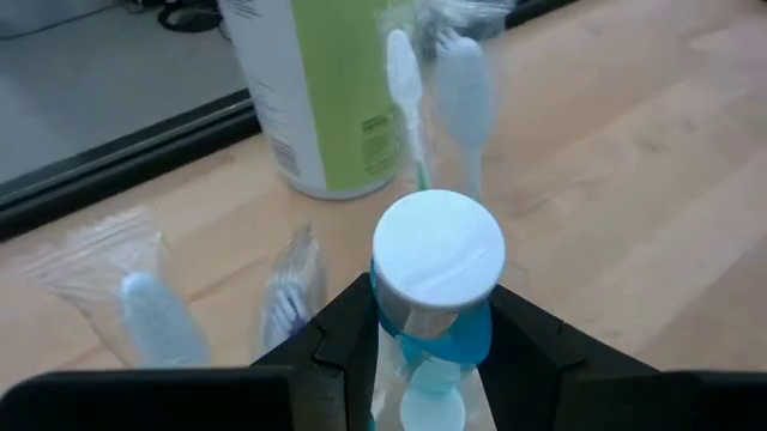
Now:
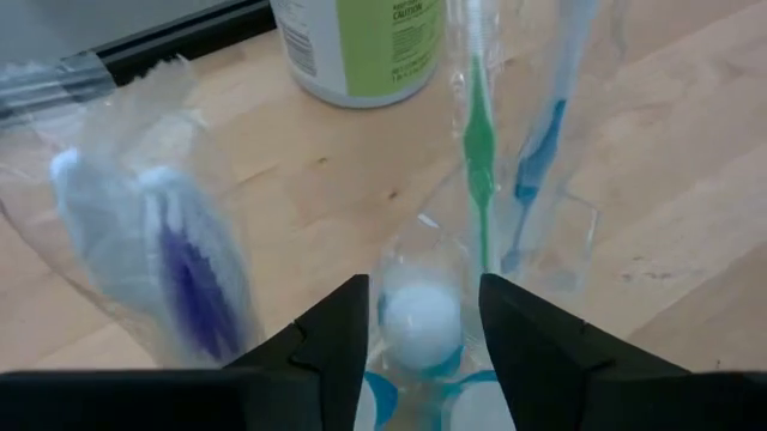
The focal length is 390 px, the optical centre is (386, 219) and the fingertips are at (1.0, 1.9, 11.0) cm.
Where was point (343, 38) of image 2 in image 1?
[321, 148]
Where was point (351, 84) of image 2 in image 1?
[330, 181]
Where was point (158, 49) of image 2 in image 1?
[162, 157]
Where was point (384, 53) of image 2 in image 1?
[356, 156]
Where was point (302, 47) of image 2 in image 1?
[287, 154]
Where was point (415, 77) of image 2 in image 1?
[385, 172]
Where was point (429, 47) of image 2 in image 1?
[394, 149]
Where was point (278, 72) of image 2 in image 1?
[266, 171]
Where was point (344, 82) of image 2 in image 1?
[324, 180]
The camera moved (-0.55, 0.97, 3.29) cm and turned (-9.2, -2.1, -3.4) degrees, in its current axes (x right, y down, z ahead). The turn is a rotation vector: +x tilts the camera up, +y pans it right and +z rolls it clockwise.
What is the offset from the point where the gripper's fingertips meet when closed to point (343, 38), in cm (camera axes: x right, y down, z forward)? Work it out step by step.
Match in image 1: (321, 148)
Lens distortion: small
Corrected for the turn = (321, 148) rotated by (9.2, 2.1, 3.4) degrees = (339, 78)
Shift in y = 78 - 38 = 40 px
Pixels from centre = 78 - 219 = -141 px
Depth = (focal length * move down - pixels from centre * move ahead) / shift = (390 * 0.97 - (-141) * 3.29) / 40 = (378.3 - (-463.89)) / 40 = 842.19 / 40 = 21.1 cm
Right of the camera = (x - centre x) * depth / focal length = (343 - 386) * 21.1 / 390 = -2.3 cm
Down from the camera = (y - centre y) * depth / focal length = (38 - 219) * 21.1 / 390 = -9.8 cm
Offset = (right, down, depth) - fingertips = (-2.3, -9.8, 21.1) - (1.0, 1.9, 11.0) = (-3.3, -11.7, 10.1) cm
Between the fingers? no
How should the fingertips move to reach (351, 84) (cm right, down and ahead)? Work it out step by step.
Match in image 1: (330, 181)
Lens distortion: small
Corrected for the turn = (330, 181) rotated by (9.2, 2.1, 3.4) degrees = (347, 114)
Shift in y = 114 - 84 = 30 px
Pixels from centre = 114 - 219 = -105 px
Depth = (focal length * move down - pixels from centre * move ahead) / shift = (390 * 0.97 - (-105) * 3.29) / 30 = (378.3 - (-345.45)) / 30 = 723.75 / 30 = 24.1 cm
Right of the camera = (x - centre x) * depth / focal length = (351 - 386) * 24.1 / 390 = -2.2 cm
Down from the camera = (y - centre y) * depth / focal length = (84 - 219) * 24.1 / 390 = -8.3 cm
Offset = (right, down, depth) - fingertips = (-2.2, -8.3, 24.1) - (1.0, 1.9, 11.0) = (-3.2, -10.2, 13.1) cm
Between the fingers? no
